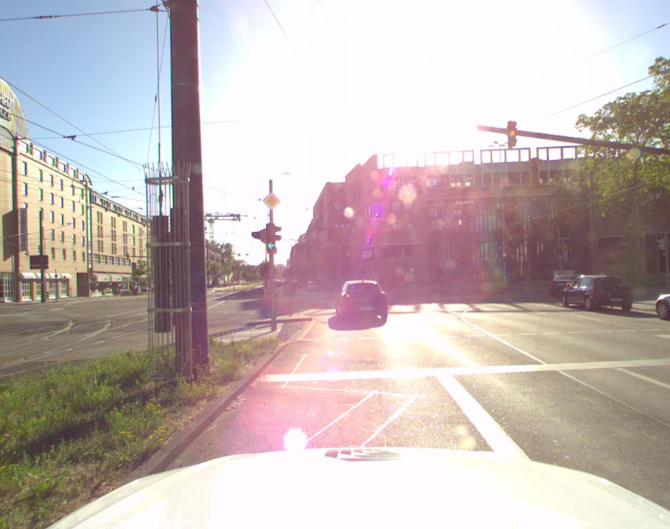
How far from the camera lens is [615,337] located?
34.9 ft

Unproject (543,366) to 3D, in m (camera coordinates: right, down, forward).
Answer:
(3.45, 1.65, 7.49)

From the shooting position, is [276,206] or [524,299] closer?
[276,206]

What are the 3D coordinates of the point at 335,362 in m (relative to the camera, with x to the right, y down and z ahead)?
(0.05, 1.72, 8.31)

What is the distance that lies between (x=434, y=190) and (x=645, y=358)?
2543 inches

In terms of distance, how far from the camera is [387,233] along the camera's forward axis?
70478 mm

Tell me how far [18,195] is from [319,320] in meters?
63.7

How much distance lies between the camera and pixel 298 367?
311 inches

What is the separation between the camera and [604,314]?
16757 millimetres

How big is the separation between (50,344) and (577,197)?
48585 millimetres

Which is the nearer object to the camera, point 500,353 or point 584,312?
point 500,353

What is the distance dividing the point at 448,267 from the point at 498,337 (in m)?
51.9

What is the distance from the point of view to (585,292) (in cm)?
1931

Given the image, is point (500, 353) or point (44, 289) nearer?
point (500, 353)

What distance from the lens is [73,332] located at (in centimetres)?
1739

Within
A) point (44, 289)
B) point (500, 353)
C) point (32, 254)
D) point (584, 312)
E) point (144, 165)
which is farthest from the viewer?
point (32, 254)

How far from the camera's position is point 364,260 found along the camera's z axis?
257ft

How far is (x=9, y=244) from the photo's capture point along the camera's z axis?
6196 centimetres

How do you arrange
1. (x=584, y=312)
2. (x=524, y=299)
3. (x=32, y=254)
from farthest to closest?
1. (x=32, y=254)
2. (x=524, y=299)
3. (x=584, y=312)

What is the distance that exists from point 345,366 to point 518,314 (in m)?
12.0

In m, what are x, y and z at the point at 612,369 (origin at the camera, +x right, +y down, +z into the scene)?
(4.38, 1.62, 7.09)

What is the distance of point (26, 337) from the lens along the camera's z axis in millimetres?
16453

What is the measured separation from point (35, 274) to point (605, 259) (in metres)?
81.7
